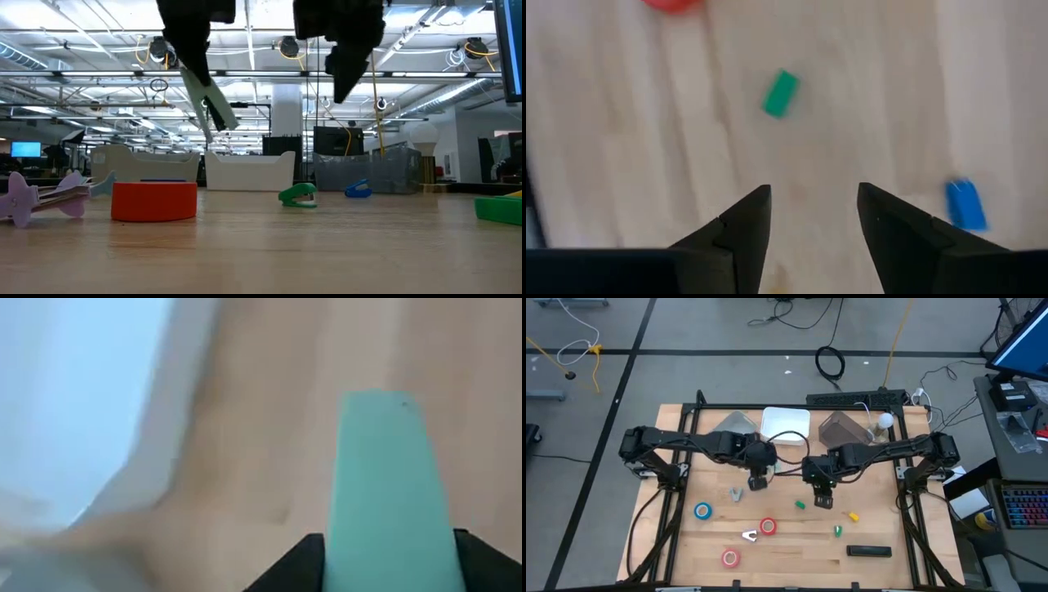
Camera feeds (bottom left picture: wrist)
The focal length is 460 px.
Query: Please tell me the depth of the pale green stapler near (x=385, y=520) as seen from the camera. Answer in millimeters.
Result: approximately 97 millimeters
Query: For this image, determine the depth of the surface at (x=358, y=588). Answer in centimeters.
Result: approximately 8.1 centimeters
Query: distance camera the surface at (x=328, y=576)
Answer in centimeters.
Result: approximately 8.5 centimeters
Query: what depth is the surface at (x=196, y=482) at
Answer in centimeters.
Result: approximately 31.4 centimeters
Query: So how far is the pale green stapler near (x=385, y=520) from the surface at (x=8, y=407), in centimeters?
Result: approximately 31.1 centimeters
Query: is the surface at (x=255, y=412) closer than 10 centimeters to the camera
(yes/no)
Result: no
